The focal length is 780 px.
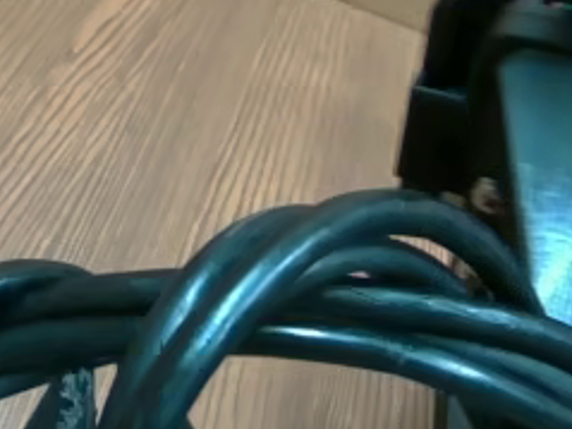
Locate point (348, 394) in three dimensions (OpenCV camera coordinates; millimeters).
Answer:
(39, 123, 575)

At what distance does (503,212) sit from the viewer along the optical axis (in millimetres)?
144

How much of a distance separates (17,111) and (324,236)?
58.4cm

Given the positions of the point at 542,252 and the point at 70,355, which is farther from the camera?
the point at 542,252

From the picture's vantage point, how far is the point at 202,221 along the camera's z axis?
2.037ft

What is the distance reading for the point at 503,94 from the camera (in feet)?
0.490

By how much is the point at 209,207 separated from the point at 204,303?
554 millimetres

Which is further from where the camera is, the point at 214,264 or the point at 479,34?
the point at 479,34

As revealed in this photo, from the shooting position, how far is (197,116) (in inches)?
27.36

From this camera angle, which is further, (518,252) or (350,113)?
(350,113)

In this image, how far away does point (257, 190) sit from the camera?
0.666 meters

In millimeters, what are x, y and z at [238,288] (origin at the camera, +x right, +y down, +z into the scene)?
(-5, 8, 85)

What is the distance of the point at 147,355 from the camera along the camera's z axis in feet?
0.264

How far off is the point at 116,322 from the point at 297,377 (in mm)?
490

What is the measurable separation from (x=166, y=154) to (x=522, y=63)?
1.711 feet

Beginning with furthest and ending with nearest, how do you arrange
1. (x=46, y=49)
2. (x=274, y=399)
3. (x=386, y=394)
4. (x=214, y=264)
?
1. (x=46, y=49)
2. (x=386, y=394)
3. (x=274, y=399)
4. (x=214, y=264)

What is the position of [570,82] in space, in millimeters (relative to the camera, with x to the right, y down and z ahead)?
(50, -24, 150)

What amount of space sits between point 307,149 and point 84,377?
2.086 feet

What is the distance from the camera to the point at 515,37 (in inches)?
6.15

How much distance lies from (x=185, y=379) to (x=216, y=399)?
1.528ft

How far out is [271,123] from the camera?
725 mm

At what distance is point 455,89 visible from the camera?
0.187 meters

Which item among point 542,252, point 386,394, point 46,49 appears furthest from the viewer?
point 46,49
